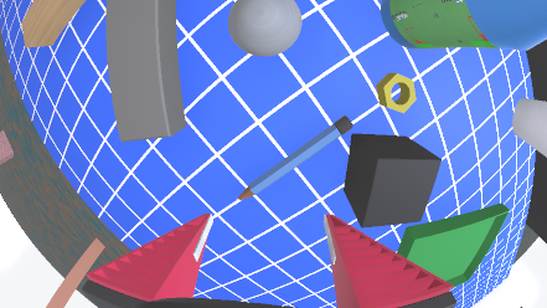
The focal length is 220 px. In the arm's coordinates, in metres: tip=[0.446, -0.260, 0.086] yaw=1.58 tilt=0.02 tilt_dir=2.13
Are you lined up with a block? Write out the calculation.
Block: pixel (144, 46)
Going straight down, the gripper lands at: (271, 169)
Error right in the image ≈ -0.076 m
Error up in the image ≈ 0.096 m
Image right, in the arm's axes = (cos(yaw), sin(yaw)) = (cos(1.58), sin(1.58)) = (-0.009, 1.000)
Image up, in the arm's axes = (-sin(yaw), cos(yaw)) = (-1.000, -0.009)
Move = error right · image right + error up · image up = -0.076 · (-0.009, 1.000) + 0.096 · (-1.000, -0.009) = (-0.095, -0.077) m
Target = tip + move = (0.446, -0.260) + (-0.095, -0.077) = (0.351, -0.337) m
Distance to move = √((-0.095)² + (-0.077)²) = 0.122 m
Lined up (within 0.02 m)? 0.122 ≥ 0.02, so no
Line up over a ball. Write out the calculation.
Ball: pixel (264, 21)
Going straight down, the gripper lands at: (271, 169)
Error right in the image ≈ 0.001 m
Error up in the image ≈ 0.096 m
Image right, in the arm's axes = (cos(yaw), sin(yaw)) = (cos(1.58), sin(1.58)) = (-0.009, 1.000)
Image up, in the arm's axes = (-sin(yaw), cos(yaw)) = (-1.000, -0.009)
Move = error right · image right + error up · image up = 0.001 · (-0.009, 1.000) + 0.096 · (-1.000, -0.009) = (-0.096, 0.000) m
Target = tip + move = (0.446, -0.260) + (-0.096, 0.000) = (0.350, -0.260) m
Distance to move = √((-0.096)² + 0.000²) = 0.096 m
Lined up to begin with (within 0.02 m)? 0.096 ≥ 0.02, so no
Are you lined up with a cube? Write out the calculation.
Cube: pixel (388, 179)
Going straight down, the gripper lands at: (271, 169)
Error right in the image ≈ 0.071 m
Error up in the image ≈ 0.012 m, ignoring height (the point only appears below the landing spot because of the viewpoint)
Image right, in the arm's axes = (cos(yaw), sin(yaw)) = (cos(1.58), sin(1.58)) = (-0.009, 1.000)
Image up, in the arm's axes = (-sin(yaw), cos(yaw)) = (-1.000, -0.009)
Move = error right · image right + error up · image up = 0.071 · (-0.009, 1.000) + 0.012 · (-1.000, -0.009) = (-0.013, 0.071) m
Target = tip + move = (0.446, -0.260) + (-0.013, 0.071) = (0.433, -0.189) m
Distance to move = √((-0.013)² + 0.071²) = 0.072 m
Lined up (within 0.02 m)? 0.072 ≥ 0.02, so no
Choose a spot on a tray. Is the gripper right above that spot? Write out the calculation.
Tray: pixel (455, 246)
Going straight down, the gripper lands at: (271, 169)
Error right in the image ≈ 0.248 m
Error up in the image ≈ -0.131 m
Image right, in the arm's axes = (cos(yaw), sin(yaw)) = (cos(1.58), sin(1.58)) = (-0.009, 1.000)
Image up, in the arm's axes = (-sin(yaw), cos(yaw)) = (-1.000, -0.009)
Move = error right · image right + error up · image up = 0.248 · (-0.009, 1.000) + (-0.131) · (-1.000, -0.009) = (0.129, 0.249) m
Target = tip + move = (0.446, -0.260) + (0.129, 0.249) = (0.575, -0.011) m
Distance to move = √(0.129² + 0.249²) = 0.280 m
Lined up (within 0.02 m)? 0.280 ≥ 0.02, so no
